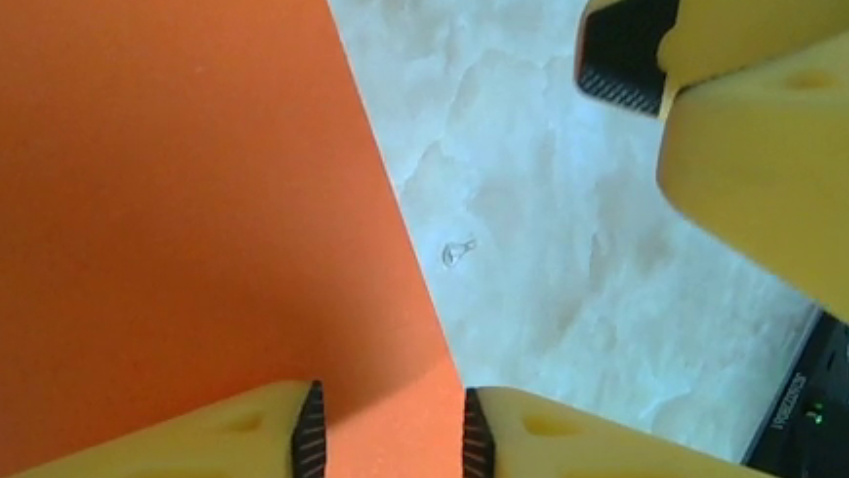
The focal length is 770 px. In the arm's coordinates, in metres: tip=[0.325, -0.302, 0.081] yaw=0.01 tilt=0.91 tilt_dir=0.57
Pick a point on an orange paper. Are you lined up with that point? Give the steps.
Orange paper: pixel (86, 207)
Spot straight below the gripper: (128, 324)
Error right in the picture ≈ -0.032 m
Error up in the picture ≈ 0.027 m
Picture right, in the arm's axes = (cos(yaw), sin(yaw)) = (cos(0.01), sin(0.01)) = (1.000, 0.010)
Picture up, in the arm's axes = (-sin(yaw), cos(yaw)) = (-0.010, 1.000)
Move = error right × picture right + error up × picture up = -0.032 × (1.000, 0.010) + 0.027 × (-0.010, 1.000) = (-0.032, 0.027) m
Target = tip + move = (0.325, -0.302) + (-0.032, 0.027) = (0.293, -0.275) m
Distance to move = √((-0.032)² + 0.027²) = 0.042 m
Lined up (within 0.02 m)? 0.042 ≥ 0.02, so no
